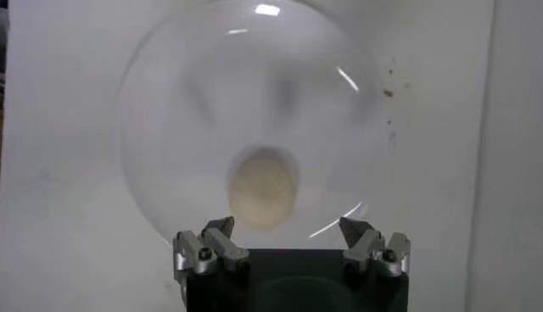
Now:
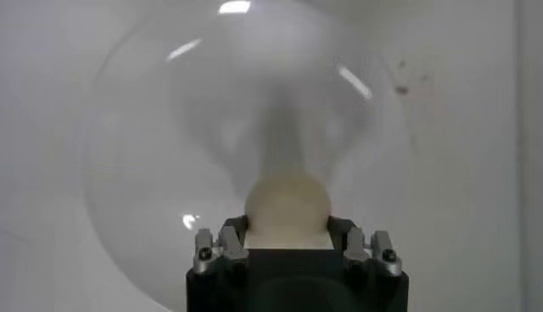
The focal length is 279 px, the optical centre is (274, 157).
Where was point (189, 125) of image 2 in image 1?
[206, 102]
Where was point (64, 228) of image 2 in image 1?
[90, 177]
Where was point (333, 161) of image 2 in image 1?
[323, 146]
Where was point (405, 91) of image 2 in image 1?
[391, 94]
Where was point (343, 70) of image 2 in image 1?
[339, 71]
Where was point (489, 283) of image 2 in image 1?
[441, 264]
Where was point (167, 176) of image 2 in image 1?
[182, 143]
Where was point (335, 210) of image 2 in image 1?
[320, 188]
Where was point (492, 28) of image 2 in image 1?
[468, 50]
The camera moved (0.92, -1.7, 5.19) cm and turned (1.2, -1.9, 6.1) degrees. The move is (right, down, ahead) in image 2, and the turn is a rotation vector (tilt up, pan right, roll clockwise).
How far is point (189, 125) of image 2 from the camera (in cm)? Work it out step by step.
In image 1: (206, 102)
Lens distortion: small
Corrected for the turn = (206, 102) rotated by (-1.2, 1.9, -6.1) degrees = (211, 115)
Parallax in x = 211 - 189 = 22 px
Pixels from centre = 211 - 274 = -63 px
Depth = (focal length * move right - pixels from centre * move ahead) / parallax = (279 * 0.92 - (-63) * 5.19) / 22 = (256.68 - (-326.97)) / 22 = 583.65 / 22 = 26.5 cm
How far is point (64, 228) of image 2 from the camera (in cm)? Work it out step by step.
In image 1: (90, 177)
Lens distortion: small
Corrected for the turn = (90, 177) rotated by (-1.2, 1.9, -6.1) degrees = (106, 201)
Parallax in x = 106 - 64 = 42 px
Pixels from centre = 106 - 274 = -168 px
Depth = (focal length * move right - pixels from centre * move ahead) / parallax = (279 * 0.92 - (-168) * 5.19) / 42 = (256.68 - (-871.92)) / 42 = 1128.6 / 42 = 26.9 cm
